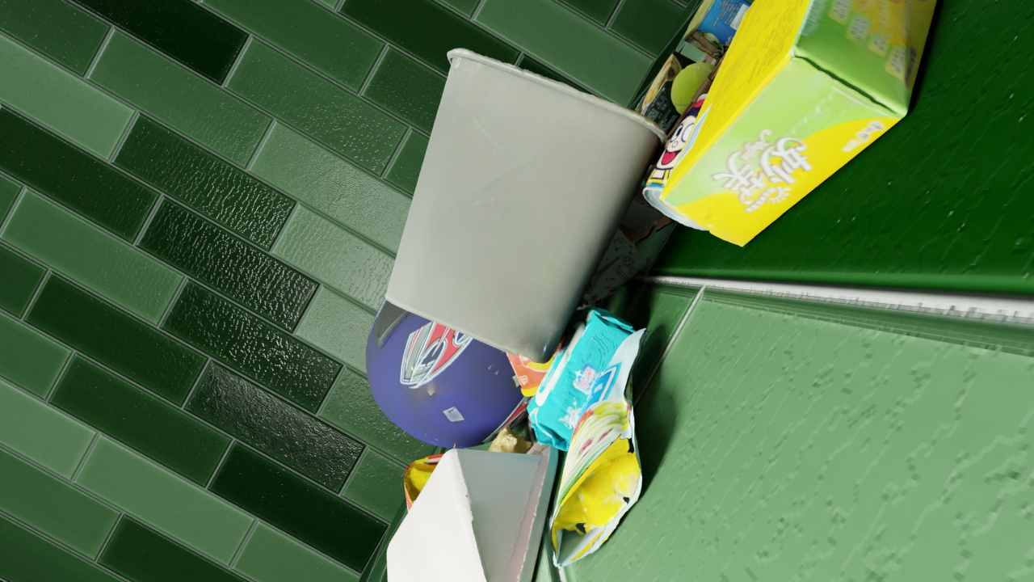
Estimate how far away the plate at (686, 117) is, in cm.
105.5
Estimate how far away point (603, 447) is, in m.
0.503
